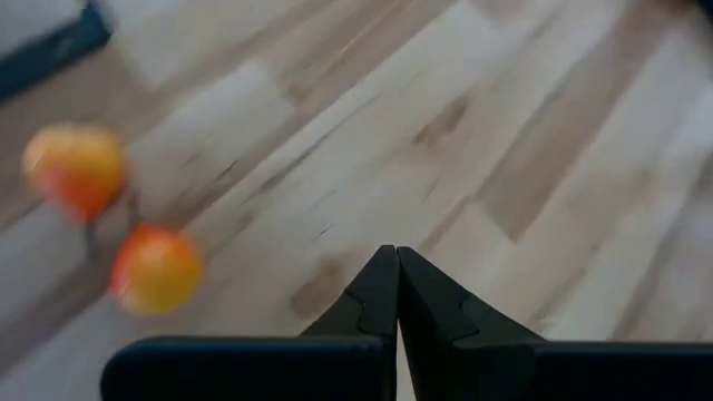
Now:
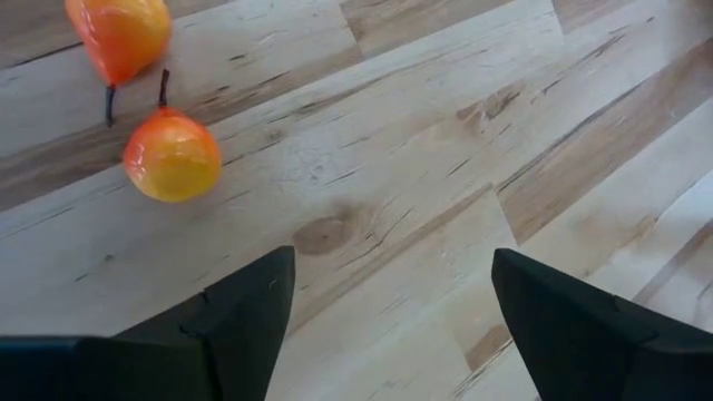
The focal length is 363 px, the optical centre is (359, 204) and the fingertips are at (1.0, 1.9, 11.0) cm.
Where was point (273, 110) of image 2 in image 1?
[238, 195]
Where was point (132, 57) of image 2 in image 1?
[96, 195]
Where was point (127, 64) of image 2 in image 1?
[94, 201]
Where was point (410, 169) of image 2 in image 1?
[384, 206]
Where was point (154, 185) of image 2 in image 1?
[145, 301]
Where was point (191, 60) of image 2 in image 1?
[152, 175]
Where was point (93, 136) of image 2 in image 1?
[81, 273]
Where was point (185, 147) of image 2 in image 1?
[161, 264]
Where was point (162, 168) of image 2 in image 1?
[147, 286]
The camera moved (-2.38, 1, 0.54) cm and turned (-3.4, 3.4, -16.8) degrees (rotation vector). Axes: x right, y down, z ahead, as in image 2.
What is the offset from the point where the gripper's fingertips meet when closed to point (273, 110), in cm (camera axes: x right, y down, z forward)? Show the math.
Same point in image 1: (238, 195)
Lens distortion: small
Without the rotation = (238, 195) rotated by (3.4, -3.4, 16.8) degrees = (224, 134)
Disparity in x = 224 − 273 = -49 px
Pixels from centre = 224 − 359 = -135 px
Depth = (focal length × move right − pixels from centre × move ahead) / disparity = (363 × (-2.38) − (-135) × 0.54) / (-49) = (-863.94 − (-72.9)) / (-49) = -791.04 / (-49) = 16.1 cm
Right of the camera = (x − centre x) × depth / focal length = (273 − 359) × 16.1 / 363 = -3.8 cm
Down from the camera = (y − centre y) × depth / focal length = (110 − 204) × 16.1 / 363 = -4.2 cm
Offset = (right, down, depth) − fingertips = (-3.8, -4.2, 16.1) − (1.0, 1.9, 11.0) = (-4.8, -6.1, 5.1) cm
Would the fingertips close on that exact spot? no
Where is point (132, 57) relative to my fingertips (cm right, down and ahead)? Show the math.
Same point in image 1: (96, 195)
Lens distortion: small
Without the rotation = (96, 195) rotated by (3.4, -3.4, 16.8) degrees = (77, 89)
Disparity in x = 77 − 132 = -55 px
Pixels from centre = 77 − 359 = -282 px
Depth = (focal length × move right − pixels from centre × move ahead) / disparity = (363 × (-2.38) − (-282) × 0.54) / (-55) = (-863.94 − (-152.28)) / (-55) = -711.66 / (-55) = 12.9 cm
Right of the camera ≈ -8.2 cm
Down from the camera ≈ -5.3 cm
Offset = (right, down, depth) − fingertips = (-8.2, -5.3, 12.9) − (1.0, 1.9, 11.0) = (-9.2, -7.2, 1.9) cm
Would the fingertips close on that exact spot? no
